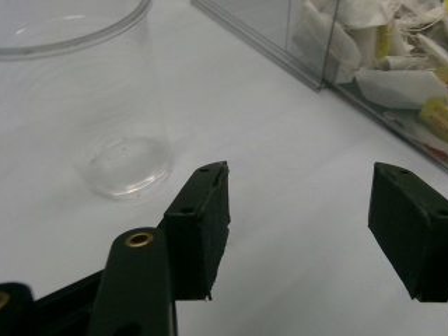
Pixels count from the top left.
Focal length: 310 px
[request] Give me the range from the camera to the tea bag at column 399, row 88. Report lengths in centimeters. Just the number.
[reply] 18.5
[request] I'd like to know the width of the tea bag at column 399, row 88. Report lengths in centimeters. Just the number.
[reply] 2.3
